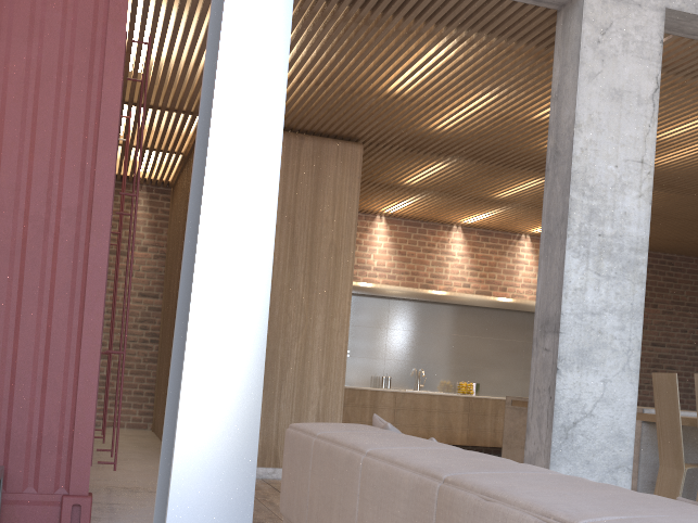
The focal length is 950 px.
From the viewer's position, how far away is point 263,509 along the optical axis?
21.8ft

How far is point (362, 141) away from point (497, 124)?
1544mm

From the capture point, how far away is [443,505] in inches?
79.3

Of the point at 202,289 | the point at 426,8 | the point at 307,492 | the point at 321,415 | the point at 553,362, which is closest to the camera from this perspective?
the point at 202,289

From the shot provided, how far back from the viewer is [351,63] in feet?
23.6

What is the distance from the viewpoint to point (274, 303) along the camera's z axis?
881cm

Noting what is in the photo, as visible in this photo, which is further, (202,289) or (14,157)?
(14,157)

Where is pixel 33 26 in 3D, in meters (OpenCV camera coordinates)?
(-1.51, -1.12, 4.81)

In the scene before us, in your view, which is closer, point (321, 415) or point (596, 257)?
point (596, 257)

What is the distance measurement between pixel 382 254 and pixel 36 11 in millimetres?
8776

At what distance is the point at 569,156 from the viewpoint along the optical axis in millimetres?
5402

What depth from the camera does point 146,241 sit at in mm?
12495

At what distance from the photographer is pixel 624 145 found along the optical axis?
5.46 metres

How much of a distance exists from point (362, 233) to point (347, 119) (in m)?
4.69

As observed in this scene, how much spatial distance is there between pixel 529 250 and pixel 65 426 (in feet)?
33.2

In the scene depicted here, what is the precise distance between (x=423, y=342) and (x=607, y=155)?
7674 mm

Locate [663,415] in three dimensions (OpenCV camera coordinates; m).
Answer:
(2.26, 1.10, 6.66)

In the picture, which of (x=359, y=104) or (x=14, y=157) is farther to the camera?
(x=359, y=104)

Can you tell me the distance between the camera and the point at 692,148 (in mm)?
8504

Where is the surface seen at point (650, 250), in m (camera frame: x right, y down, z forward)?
(4.58, -0.18, 14.34)

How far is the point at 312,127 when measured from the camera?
9.07 meters

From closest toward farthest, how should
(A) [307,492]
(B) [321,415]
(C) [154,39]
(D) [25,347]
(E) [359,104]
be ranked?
(A) [307,492]
(D) [25,347]
(C) [154,39]
(E) [359,104]
(B) [321,415]

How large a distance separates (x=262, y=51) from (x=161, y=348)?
447 inches
